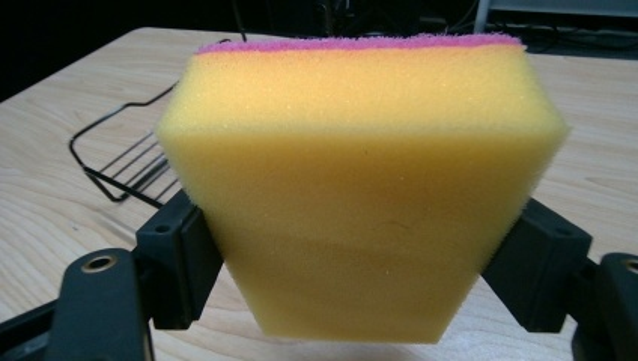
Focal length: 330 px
Which of the surface at (140, 128) and the surface at (122, 68) is at the greater distance from the camera? Reply in plain English.
=> Of the two, the surface at (140, 128) and the surface at (122, 68), the farther is the surface at (122, 68).
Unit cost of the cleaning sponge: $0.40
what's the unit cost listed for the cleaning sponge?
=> The cleaning sponge is listed at $0.40 per unit.
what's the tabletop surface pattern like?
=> It has a light wood grain pattern.
Depth ordering question: the yellow sponge seen at (361, 187) in front of the rack seen at (124, 170) relative to the camera?
=> Yes.
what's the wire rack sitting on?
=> the wooden table
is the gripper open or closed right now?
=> closed on the sponge
Which is nearer to us in this shot, the surface at (622, 298) or the surface at (637, 154)? Reply in plain English.
=> For the surface at (622, 298) versus the surface at (637, 154), closer to the camera is the surface at (622, 298).
